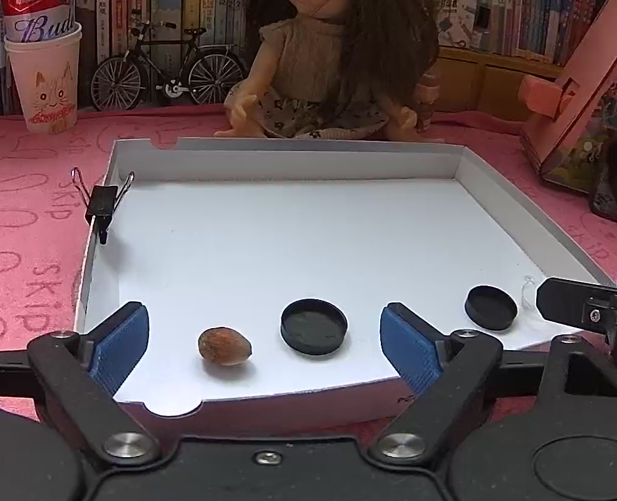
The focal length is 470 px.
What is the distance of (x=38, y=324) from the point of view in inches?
8.34

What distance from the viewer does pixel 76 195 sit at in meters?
0.316

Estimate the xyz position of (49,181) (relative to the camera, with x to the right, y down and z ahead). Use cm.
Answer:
(-20.3, -5.1, 32.5)

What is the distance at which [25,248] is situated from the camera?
257 millimetres

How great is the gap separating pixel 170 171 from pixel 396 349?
26.2 cm

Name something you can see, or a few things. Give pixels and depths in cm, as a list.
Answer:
- tray [270, 161]: 36.2 cm

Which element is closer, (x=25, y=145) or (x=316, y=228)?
(x=316, y=228)

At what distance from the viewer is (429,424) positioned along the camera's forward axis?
2.76 inches

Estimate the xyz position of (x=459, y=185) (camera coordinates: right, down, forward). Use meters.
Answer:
(0.139, -0.057, 0.410)

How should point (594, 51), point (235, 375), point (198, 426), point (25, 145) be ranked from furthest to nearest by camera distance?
point (594, 51), point (25, 145), point (235, 375), point (198, 426)

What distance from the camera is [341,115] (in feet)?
1.425

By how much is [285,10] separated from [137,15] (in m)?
0.166

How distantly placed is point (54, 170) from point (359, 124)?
28.1cm

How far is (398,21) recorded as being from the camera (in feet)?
1.239

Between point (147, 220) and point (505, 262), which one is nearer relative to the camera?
point (147, 220)

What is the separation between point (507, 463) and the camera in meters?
0.057

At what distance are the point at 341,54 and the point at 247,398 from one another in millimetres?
345

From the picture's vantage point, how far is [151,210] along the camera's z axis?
0.309 m
